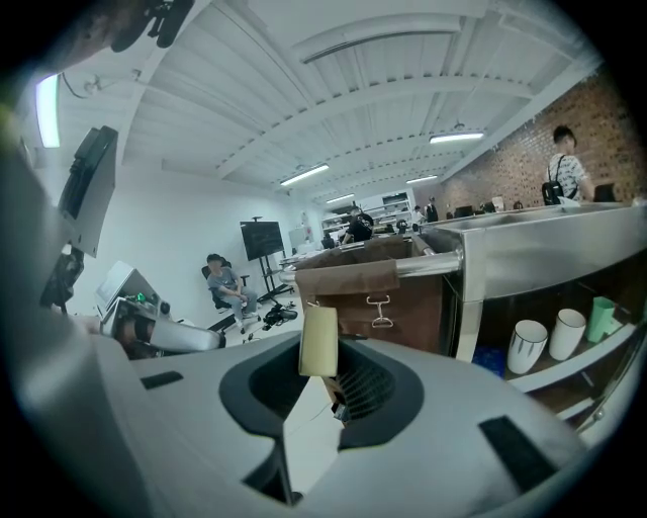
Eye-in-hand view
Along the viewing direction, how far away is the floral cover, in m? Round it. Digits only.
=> Not in this picture.
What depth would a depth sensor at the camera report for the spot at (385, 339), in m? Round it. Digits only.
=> 0.2
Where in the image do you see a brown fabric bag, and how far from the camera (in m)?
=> (404, 304), 0.2m
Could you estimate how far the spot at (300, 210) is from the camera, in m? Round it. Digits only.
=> 5.0
